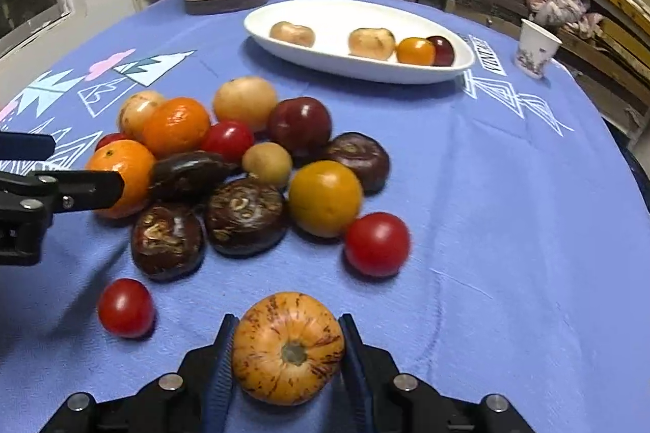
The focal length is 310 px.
- As the camera sees it, on which side, right or left, is the red tomato seen at (377, 240) free to be touched without a sideways swipe also catching the orange fruit seen at (128, 157)?
= right
- If the orange fruit seen at (128, 157) and the red tomato seen at (377, 240) were packed into a tray keeping their left-to-right order from the photo, which end would the red tomato seen at (377, 240) go in, left or right?
= right
- Reading the image line by line, starting at the top like a page of text, which of the orange fruit seen at (128, 157) or the red tomato seen at (377, 240) comes later?
= the red tomato
- If you rotated this photo by 180 degrees, would the orange fruit seen at (128, 157) be the lower of the two, compared with the red tomato seen at (377, 240)?
= yes
